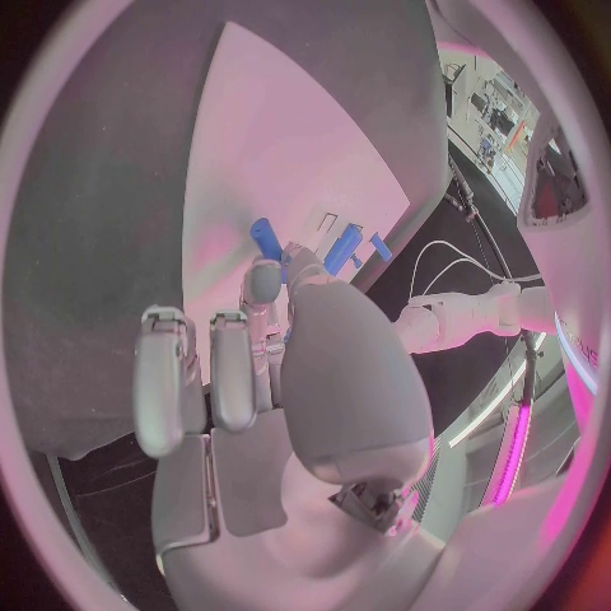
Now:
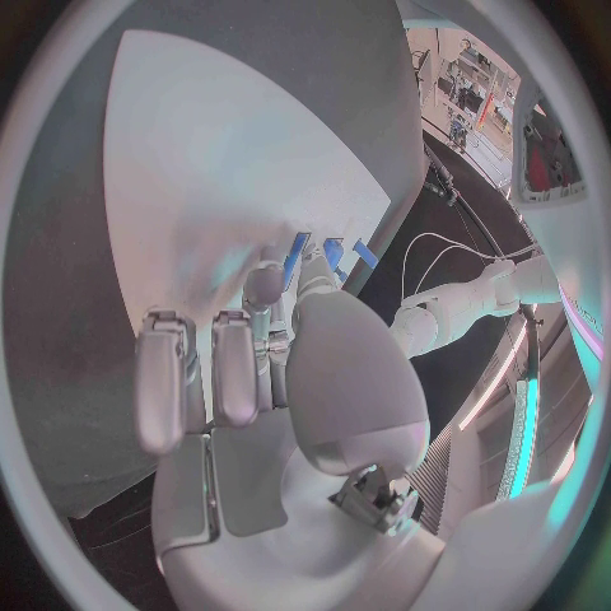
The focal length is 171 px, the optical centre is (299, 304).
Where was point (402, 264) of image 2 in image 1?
[414, 265]
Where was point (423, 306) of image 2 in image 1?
[428, 307]
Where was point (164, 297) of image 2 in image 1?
[217, 239]
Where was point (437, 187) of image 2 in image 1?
[457, 201]
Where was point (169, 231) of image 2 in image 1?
[235, 186]
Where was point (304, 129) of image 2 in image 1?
[345, 130]
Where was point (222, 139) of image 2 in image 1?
[286, 126]
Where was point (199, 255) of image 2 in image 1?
[252, 211]
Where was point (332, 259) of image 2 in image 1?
[351, 244]
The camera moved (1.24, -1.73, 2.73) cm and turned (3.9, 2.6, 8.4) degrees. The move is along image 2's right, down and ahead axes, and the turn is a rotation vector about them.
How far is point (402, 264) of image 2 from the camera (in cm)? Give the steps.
Same point in image 1: (414, 265)
Lens distortion: too large to triangulate
Depth by eye ≈ 67.0 cm
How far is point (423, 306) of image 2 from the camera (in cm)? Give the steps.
Same point in image 1: (428, 307)
Lens distortion: too large to triangulate
Depth by eye ≈ 33.1 cm
